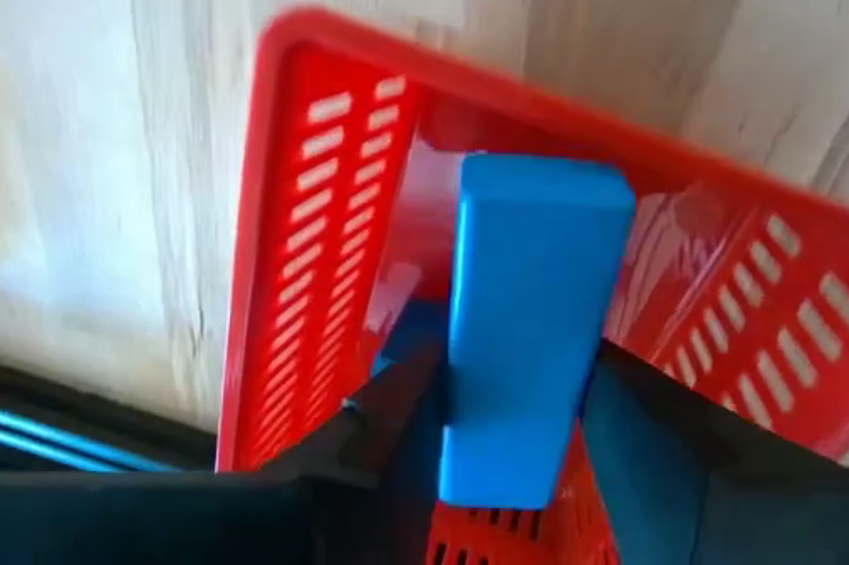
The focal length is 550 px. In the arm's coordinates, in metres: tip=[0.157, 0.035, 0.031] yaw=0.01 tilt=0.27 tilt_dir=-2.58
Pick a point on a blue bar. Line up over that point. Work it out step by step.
Blue bar: at (531, 312)
Where the gripper would land: (515, 363)
Error right in the image ≈ 0.004 m
Error up in the image ≈ 0.022 m
Image right, in the arm's axes = (cos(yaw), sin(yaw)) = (cos(0.01), sin(0.01)) = (1.000, 0.010)
Image up, in the arm's axes = (-sin(yaw), cos(yaw)) = (-0.010, 1.000)
Move = error right * image right + error up * image up = 0.004 * (1.000, 0.010) + 0.022 * (-0.010, 1.000) = (0.004, 0.022) m
Target = tip + move = (0.157, 0.035) + (0.004, 0.022) = (0.161, 0.057) m
Distance to move = sqrt(0.004^2 + 0.022^2) = 0.022 m
Already lined up (within 0.02 m)? 0.022 >= 0.02, so no
